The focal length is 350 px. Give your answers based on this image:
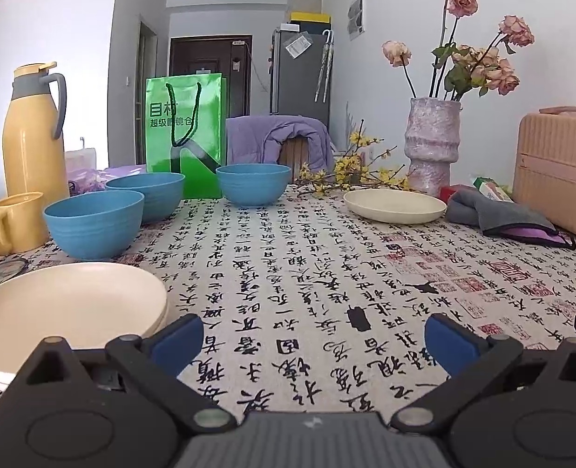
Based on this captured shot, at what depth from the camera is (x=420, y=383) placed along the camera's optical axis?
0.219 meters

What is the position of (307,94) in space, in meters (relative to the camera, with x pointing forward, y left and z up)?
(3.146, -0.172, 1.335)

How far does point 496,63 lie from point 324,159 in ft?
2.796

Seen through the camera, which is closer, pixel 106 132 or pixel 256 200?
pixel 256 200

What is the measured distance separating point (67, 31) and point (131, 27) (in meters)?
0.719

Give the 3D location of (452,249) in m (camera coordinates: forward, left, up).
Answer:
(0.469, -0.239, -0.024)

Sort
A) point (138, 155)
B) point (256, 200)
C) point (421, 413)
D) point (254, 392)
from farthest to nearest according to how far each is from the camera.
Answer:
point (138, 155) → point (256, 200) → point (254, 392) → point (421, 413)

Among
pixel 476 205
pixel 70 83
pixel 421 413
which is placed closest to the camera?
pixel 421 413

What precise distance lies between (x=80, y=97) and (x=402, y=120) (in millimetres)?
2556

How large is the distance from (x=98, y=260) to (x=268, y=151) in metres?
1.057

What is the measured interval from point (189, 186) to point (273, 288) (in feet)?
1.488

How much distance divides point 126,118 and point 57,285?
3.310 meters

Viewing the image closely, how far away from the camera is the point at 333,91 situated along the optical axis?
121.00 inches

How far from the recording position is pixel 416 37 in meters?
1.446

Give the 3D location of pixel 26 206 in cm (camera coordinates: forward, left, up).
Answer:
(42.2, 40.3, 4.0)

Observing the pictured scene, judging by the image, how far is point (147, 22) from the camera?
10.707ft

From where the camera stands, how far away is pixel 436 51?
606 mm

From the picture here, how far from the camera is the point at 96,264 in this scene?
328 mm

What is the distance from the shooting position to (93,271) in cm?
32.2

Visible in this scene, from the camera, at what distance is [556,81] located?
66.2 cm

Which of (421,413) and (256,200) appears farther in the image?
(256,200)

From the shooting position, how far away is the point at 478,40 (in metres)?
0.980
